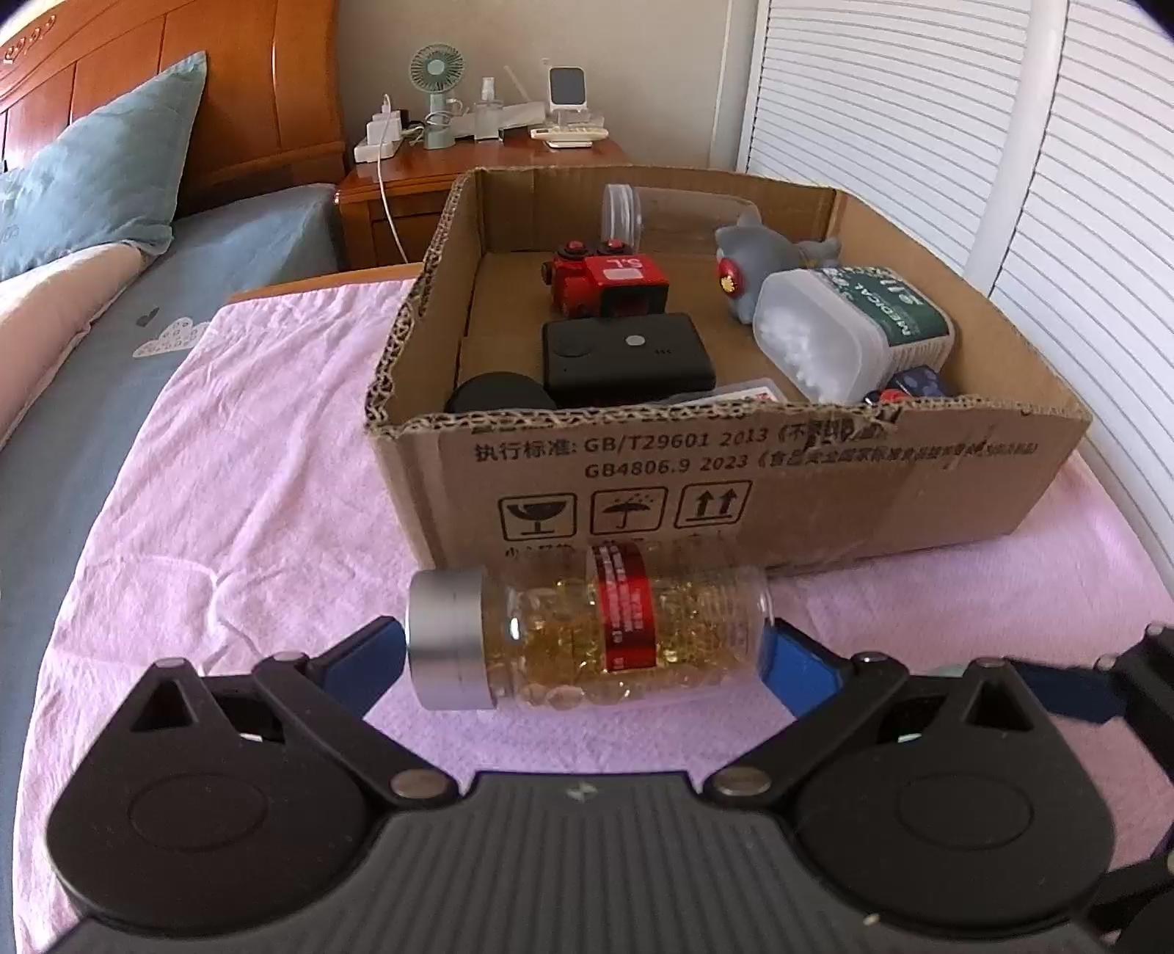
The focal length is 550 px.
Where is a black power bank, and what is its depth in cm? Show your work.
Position in the image: (596, 362)
Edge pixels: (543, 365), (708, 355)
Size in pixels = sqrt((708 - 543)^2 + (365 - 355)^2) = 165 px
True size ≈ 6.7 cm
Distance = focal length * true size / size in pixels = 550 * 6.7 / 165 = 22.3 cm
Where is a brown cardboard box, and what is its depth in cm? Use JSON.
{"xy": [808, 485], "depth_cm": 14.6}
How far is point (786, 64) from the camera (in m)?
0.77
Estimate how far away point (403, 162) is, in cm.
75.1
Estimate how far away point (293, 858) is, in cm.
4.2
